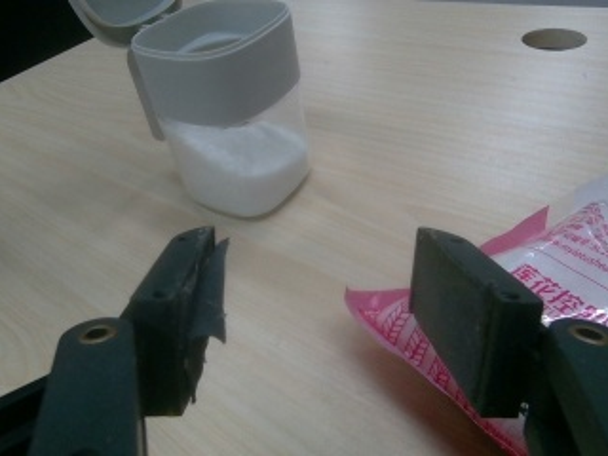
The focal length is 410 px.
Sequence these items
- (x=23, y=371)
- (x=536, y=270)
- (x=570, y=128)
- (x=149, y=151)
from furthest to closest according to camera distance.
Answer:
1. (x=149, y=151)
2. (x=570, y=128)
3. (x=23, y=371)
4. (x=536, y=270)

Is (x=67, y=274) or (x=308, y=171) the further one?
(x=308, y=171)

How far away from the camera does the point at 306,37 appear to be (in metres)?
0.458

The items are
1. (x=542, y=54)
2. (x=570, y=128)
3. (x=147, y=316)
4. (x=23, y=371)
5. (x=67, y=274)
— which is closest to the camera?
(x=147, y=316)

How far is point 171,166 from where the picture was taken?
1.017 ft

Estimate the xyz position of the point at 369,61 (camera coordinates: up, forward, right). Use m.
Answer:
(0.157, 0.394, 0.061)

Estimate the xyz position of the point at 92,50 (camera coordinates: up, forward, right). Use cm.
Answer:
(23.5, 52.5, -28.0)

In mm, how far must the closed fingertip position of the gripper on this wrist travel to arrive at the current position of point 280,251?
123

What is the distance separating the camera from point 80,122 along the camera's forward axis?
38.4cm

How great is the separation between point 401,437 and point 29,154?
14.62 inches

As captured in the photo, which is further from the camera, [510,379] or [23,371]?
[23,371]

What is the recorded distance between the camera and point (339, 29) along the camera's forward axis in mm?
460

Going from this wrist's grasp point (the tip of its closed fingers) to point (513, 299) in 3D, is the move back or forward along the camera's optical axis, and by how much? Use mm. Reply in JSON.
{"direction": "back", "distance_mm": 40}

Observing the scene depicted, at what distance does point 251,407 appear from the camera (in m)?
0.174

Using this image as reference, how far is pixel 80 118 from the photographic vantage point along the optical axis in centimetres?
38.8

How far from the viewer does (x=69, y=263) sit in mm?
249

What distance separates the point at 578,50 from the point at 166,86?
0.344m

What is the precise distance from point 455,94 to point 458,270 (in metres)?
0.289

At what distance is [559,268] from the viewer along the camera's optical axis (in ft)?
0.479

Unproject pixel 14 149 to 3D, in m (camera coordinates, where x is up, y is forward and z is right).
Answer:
(0.073, 0.363, -0.268)

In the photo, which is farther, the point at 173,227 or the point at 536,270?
the point at 173,227

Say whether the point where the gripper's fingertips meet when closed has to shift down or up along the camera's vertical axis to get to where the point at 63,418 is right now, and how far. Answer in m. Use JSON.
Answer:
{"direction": "down", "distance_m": 0.017}

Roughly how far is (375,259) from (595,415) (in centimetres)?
17.0

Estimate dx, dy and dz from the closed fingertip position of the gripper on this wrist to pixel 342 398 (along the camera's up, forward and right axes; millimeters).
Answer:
(-64, 60, 15)

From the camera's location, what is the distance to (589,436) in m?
0.053

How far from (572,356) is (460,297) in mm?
22

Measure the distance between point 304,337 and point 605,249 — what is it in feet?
0.396
